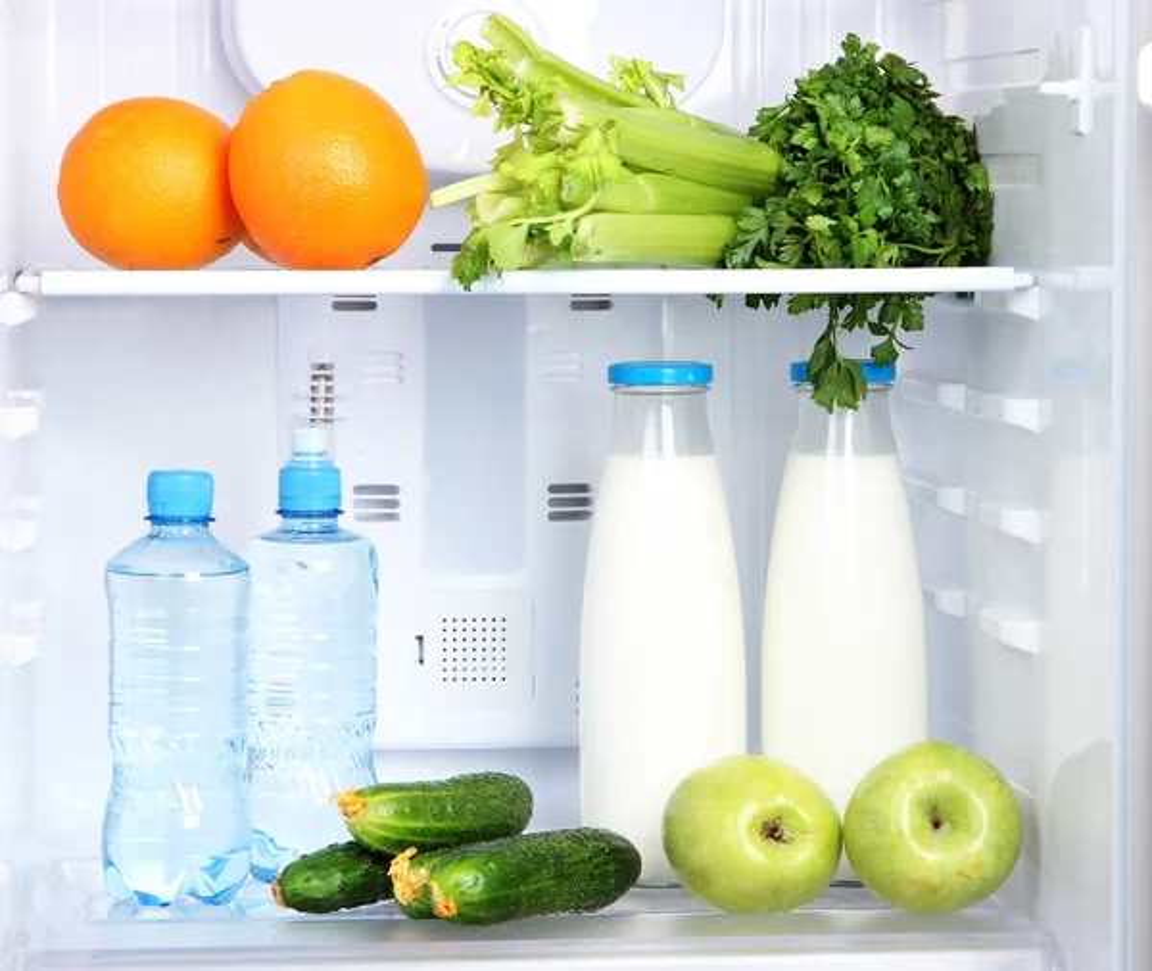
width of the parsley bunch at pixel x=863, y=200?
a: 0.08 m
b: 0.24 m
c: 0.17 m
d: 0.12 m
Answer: d
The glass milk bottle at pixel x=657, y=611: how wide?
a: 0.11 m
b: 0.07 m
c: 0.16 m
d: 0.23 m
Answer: b
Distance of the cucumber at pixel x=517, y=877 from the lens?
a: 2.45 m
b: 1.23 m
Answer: b
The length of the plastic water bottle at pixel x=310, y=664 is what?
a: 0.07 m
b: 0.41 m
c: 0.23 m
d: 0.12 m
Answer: c
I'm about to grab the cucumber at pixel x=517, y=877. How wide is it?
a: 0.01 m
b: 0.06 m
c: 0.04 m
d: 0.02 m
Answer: c
